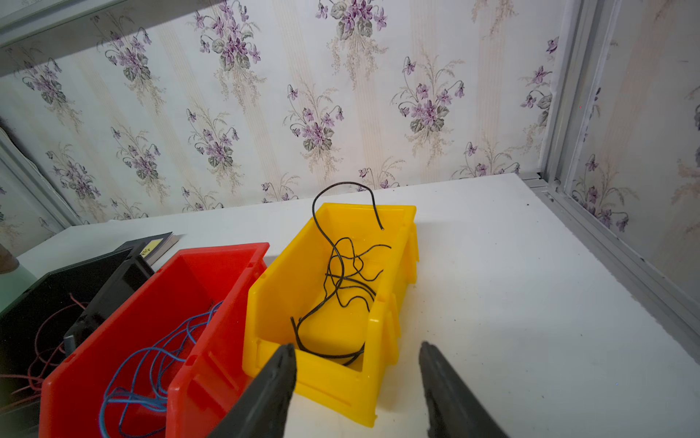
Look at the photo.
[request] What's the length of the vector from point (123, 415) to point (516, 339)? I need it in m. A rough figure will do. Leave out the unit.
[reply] 0.34
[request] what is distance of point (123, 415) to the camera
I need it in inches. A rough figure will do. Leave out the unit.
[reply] 8
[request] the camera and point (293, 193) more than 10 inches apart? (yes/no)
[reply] yes
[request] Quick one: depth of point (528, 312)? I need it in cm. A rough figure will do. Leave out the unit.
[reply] 23
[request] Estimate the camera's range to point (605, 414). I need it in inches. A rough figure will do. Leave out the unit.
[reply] 7
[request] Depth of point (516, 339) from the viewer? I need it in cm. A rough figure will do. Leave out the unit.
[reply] 21
